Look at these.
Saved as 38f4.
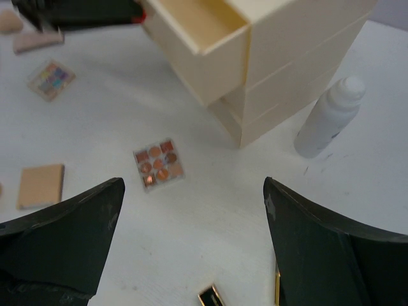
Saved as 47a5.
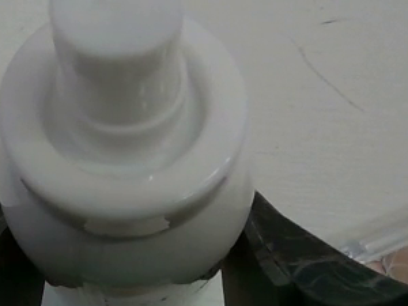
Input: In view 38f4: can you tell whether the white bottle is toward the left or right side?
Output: right
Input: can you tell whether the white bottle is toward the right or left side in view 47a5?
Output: left
